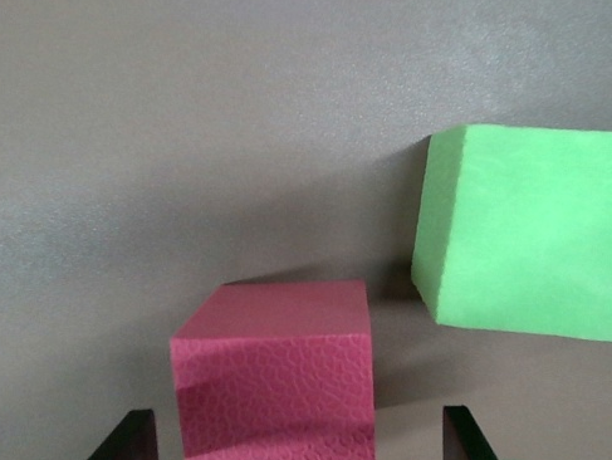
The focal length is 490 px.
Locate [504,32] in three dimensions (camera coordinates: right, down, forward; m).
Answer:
(0.075, -0.075, 0.180)

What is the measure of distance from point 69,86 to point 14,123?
28 millimetres

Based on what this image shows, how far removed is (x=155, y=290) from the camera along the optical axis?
206mm

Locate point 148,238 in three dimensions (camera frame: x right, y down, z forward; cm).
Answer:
(-6.4, 0.3, 20.3)

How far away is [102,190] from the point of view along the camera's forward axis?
201 millimetres

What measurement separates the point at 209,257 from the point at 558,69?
0.156 m

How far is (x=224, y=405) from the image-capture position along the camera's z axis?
14.1 centimetres

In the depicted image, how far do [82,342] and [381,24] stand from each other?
0.179 metres

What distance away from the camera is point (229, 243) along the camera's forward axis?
201 mm

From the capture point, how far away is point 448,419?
138mm

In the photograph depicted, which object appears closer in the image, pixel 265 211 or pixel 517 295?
pixel 517 295

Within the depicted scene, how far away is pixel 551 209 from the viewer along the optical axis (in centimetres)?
13.1

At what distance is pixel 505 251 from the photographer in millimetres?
134

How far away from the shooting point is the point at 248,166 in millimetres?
195

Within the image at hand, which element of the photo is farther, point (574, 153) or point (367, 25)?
point (367, 25)

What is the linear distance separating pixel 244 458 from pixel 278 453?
0.034ft

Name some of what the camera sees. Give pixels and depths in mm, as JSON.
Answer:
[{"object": "green block", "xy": [544, 231], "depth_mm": 132}, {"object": "dark pink-red block", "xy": [277, 401], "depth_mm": 140}]

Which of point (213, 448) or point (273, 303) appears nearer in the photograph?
point (213, 448)
